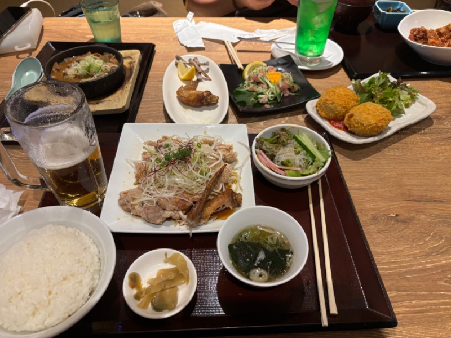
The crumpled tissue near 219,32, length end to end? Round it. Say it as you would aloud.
Thirty centimetres.
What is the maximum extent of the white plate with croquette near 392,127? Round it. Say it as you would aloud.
Twenty-one centimetres.
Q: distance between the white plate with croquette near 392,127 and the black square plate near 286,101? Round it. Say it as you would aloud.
Twenty centimetres.
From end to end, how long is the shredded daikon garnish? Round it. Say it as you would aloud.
Fifteen centimetres.
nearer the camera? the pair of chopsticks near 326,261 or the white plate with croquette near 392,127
The pair of chopsticks.
